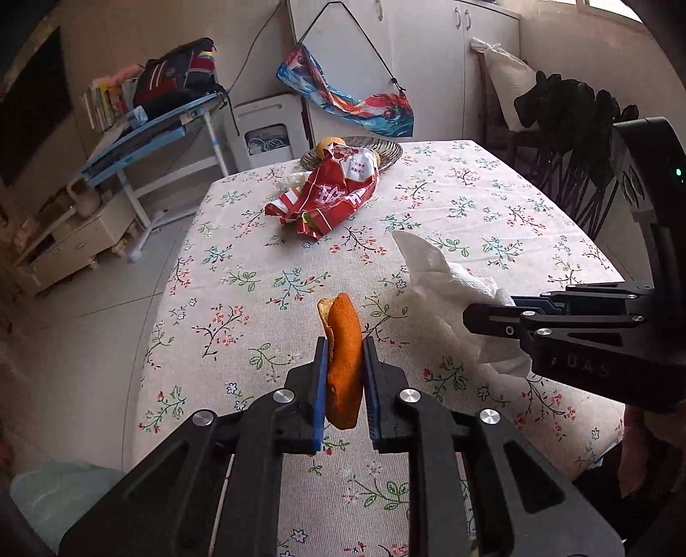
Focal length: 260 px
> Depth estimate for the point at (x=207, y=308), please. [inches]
I'd say 8.5 in.
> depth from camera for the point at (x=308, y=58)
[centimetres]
Somewhere near 78.5 cm.
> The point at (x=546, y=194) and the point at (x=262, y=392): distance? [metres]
Somewhere around 1.356 m.
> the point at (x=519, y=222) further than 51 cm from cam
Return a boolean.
False
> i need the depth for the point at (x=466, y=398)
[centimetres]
Roughly 14.1 cm.
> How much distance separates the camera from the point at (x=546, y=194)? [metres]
The camera is 0.919 m from the point at (x=546, y=194).
